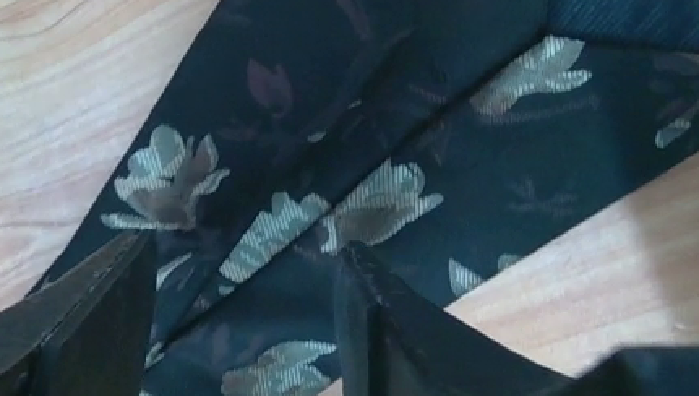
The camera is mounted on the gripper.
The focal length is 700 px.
how much farther is the spot at pixel 52,202 compared to the spot at pixel 364,382
Answer in inches. Reply in plain English.
=> Just about 2.2 in.
how much farther is the spot at pixel 373,38 compared to the spot at pixel 78,330
Answer in inches. Reply in plain English.
=> Just about 1.8 in.
What's the range from the camera to the spot at pixel 307,18? Answer in inches. Reply in plain English.
=> Around 5.5 in.
So how far away from us is the spot at pixel 654,117 in this picture? Answer in inches. Reply in plain English.
=> Depth: 5.8 in.
Estimate the real-world distance between the spot at pixel 307,18 and the spot at pixel 364,382. Answer in inches. Reply in plain English.
=> Roughly 2.8 in.
Camera distance of the spot at pixel 192,167? Answer in inches. Reply in plain English.
=> 6.0 in.
